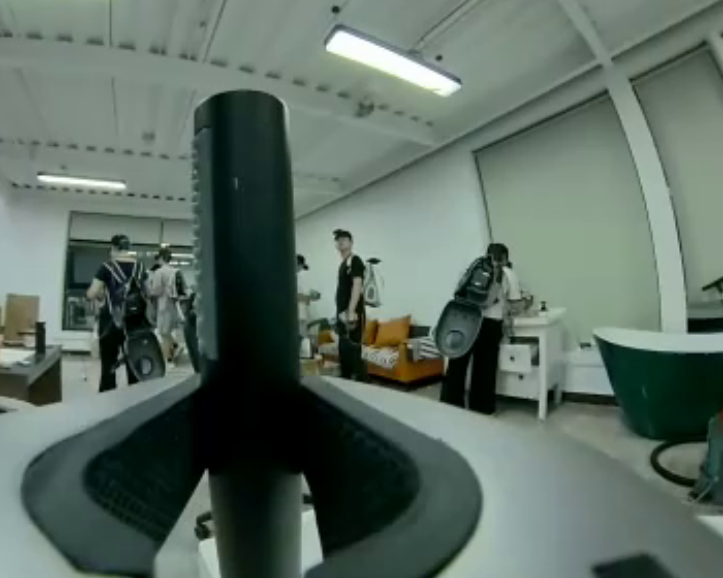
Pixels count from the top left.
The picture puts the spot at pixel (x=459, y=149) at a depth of 3.61 meters.
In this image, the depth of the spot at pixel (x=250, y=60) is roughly 1.90 meters.
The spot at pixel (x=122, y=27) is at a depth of 1.20 meters.
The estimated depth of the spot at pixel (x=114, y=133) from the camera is 2.40 meters.
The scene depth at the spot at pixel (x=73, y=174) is 2.81 meters.
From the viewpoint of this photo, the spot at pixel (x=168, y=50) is 1.55 meters away.
